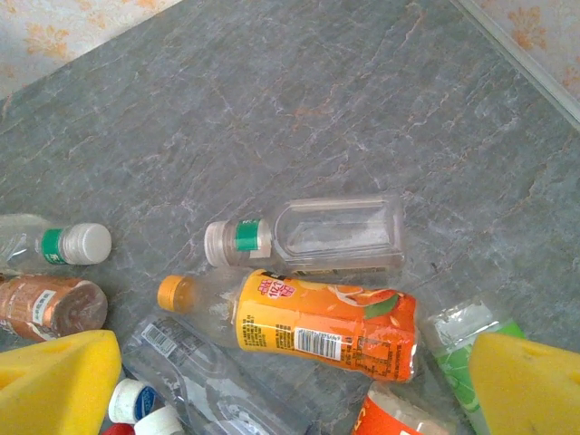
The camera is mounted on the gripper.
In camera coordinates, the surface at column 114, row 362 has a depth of 91 mm.
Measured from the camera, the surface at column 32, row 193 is 423 mm away.
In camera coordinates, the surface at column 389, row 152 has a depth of 339 mm.
